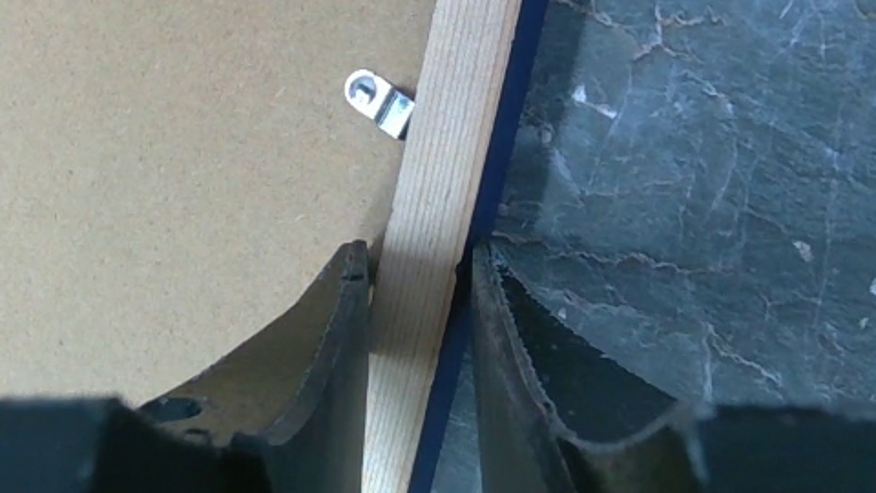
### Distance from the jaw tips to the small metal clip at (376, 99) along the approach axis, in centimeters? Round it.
2

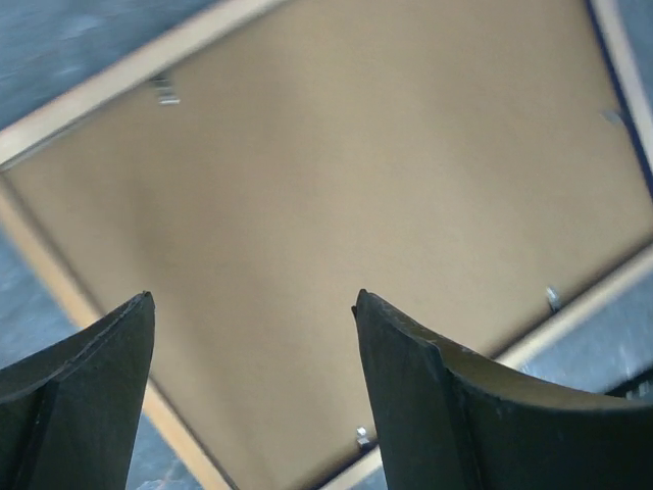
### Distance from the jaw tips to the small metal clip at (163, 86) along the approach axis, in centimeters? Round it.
18

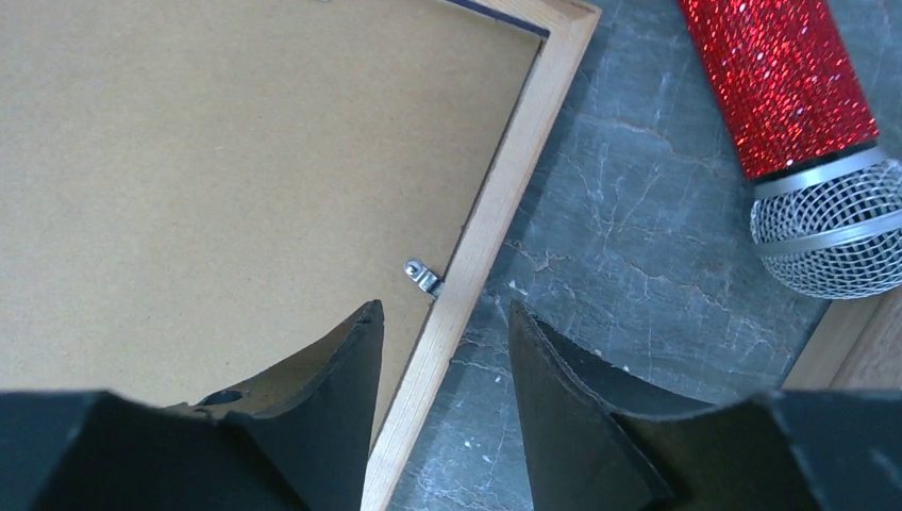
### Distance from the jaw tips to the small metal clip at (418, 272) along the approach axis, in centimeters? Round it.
4

